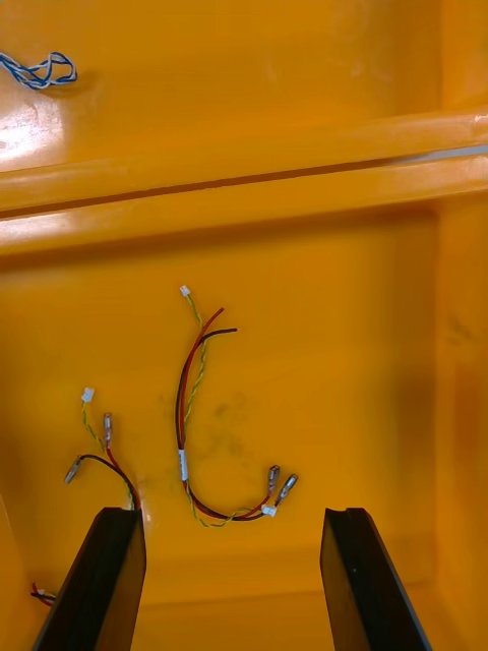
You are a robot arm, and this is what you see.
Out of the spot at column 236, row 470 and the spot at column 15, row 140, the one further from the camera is the spot at column 236, row 470.
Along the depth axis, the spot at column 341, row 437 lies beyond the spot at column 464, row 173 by 10 cm.
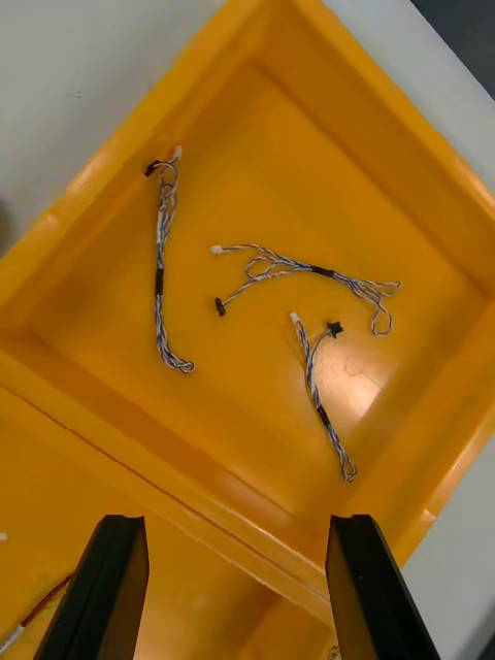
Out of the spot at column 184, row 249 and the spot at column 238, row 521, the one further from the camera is the spot at column 184, row 249.
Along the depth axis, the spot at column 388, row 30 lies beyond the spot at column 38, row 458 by 5 cm.
